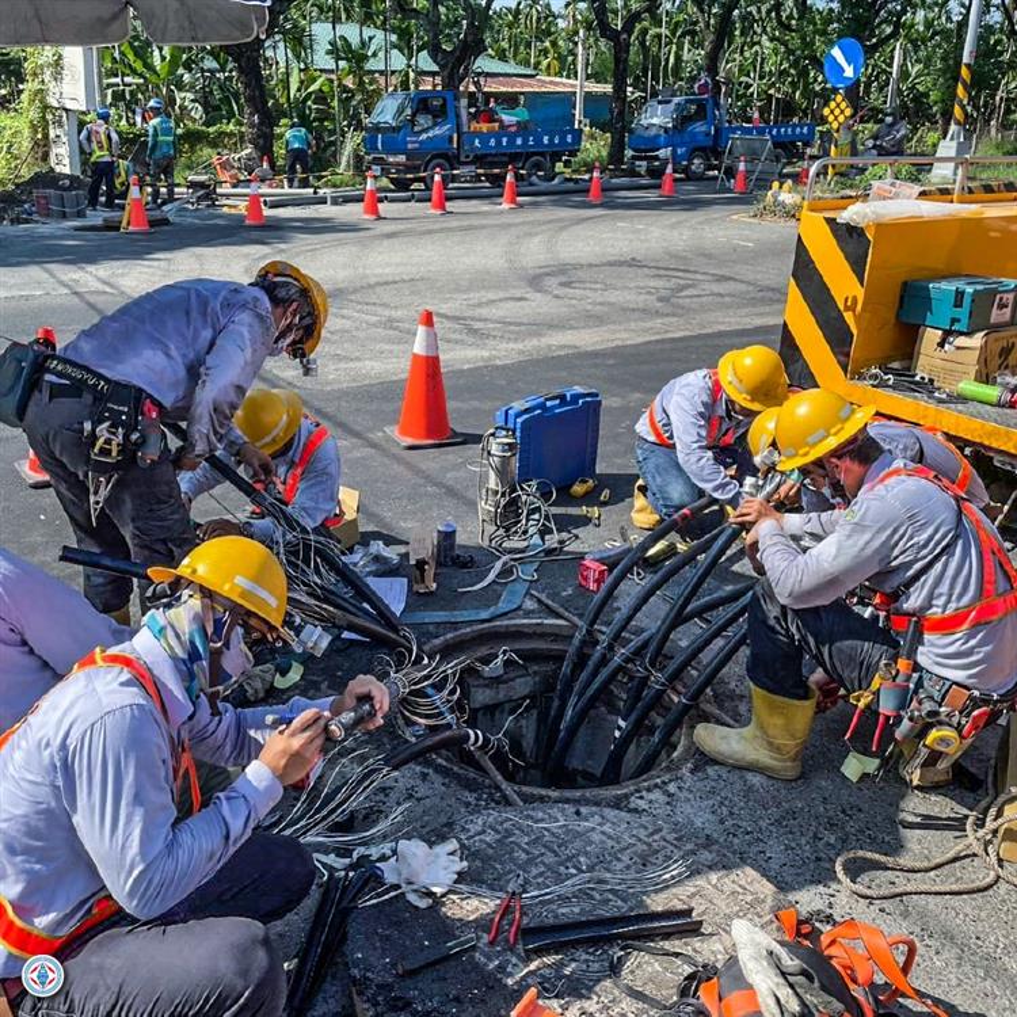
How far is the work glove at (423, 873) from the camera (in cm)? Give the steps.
Opposite edges: (379, 867), (466, 867)
Actual size ≈ 26.9 cm
Size in the image = 466 - 379 = 87 px
Focal length ≈ 1050 px
Distance = focal length * actual size / size in the image = 1050 * 26.9 / 87 = 324.7 cm
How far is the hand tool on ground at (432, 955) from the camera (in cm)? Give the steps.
Opposite edges: (396, 972), (477, 940)
Actual size ≈ 24.2 cm
Size in the image = sqrt((477 - 396)^2 + (972 - 940)^2) = 87 px
Distance = focal length * actual size / size in the image = 1050 * 24.2 / 87 = 292.1 cm
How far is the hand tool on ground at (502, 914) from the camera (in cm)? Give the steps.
Opposite edges: (520, 886), (508, 945)
Actual size ≈ 17.2 cm
Size in the image = sqrt((520 - 508)^2 + (945 - 886)^2) = 60 px
Distance = focal length * actual size / size in the image = 1050 * 17.2 / 60 = 301.0 cm
